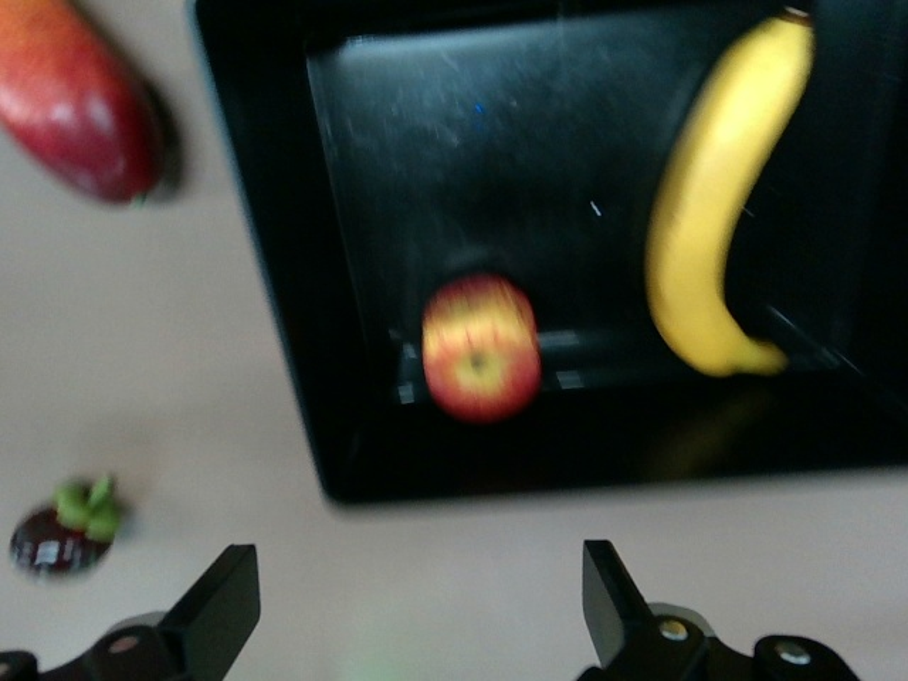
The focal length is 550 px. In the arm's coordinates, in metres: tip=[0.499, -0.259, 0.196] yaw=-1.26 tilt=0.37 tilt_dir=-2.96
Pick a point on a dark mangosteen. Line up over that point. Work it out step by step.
Dark mangosteen: at (65, 528)
Where the gripper would land: (449, 351)
Error right in the image ≈ -0.274 m
Error up in the image ≈ -0.148 m
Image right, in the arm's axes = (cos(yaw), sin(yaw)) = (cos(-1.26), sin(-1.26)) = (0.306, -0.952)
Image up, in the arm's axes = (-sin(yaw), cos(yaw)) = (0.952, 0.306)
Move = error right × image right + error up × image up = -0.274 × (0.306, -0.952) + (-0.148) × (0.952, 0.306) = (-0.225, 0.216) m
Target = tip + move = (0.499, -0.259) + (-0.225, 0.216) = (0.274, -0.043) m
Distance to move = √((-0.225)² + 0.216²) = 0.312 m
Already lined up (within 0.02 m)? 0.312 ≥ 0.02, so no
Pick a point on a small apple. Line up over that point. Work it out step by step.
Small apple: at (481, 351)
Where the gripper would land: (449, 351)
Error right in the image ≈ 0.017 m
Error up in the image ≈ 0.000 m
Image right, in the arm's axes = (cos(yaw), sin(yaw)) = (cos(-1.26), sin(-1.26)) = (0.306, -0.952)
Image up, in the arm's axes = (-sin(yaw), cos(yaw)) = (0.952, 0.306)
Move = error right × image right + error up × image up = 0.017 × (0.306, -0.952) + 0.000 × (0.952, 0.306) = (0.005, -0.016) m
Target = tip + move = (0.499, -0.259) + (0.005, -0.016) = (0.504, -0.275) m
Distance to move = √(0.005² + (-0.016)²) = 0.017 m
Already lined up (within 0.02 m)? 0.017 < 0.02, so yes
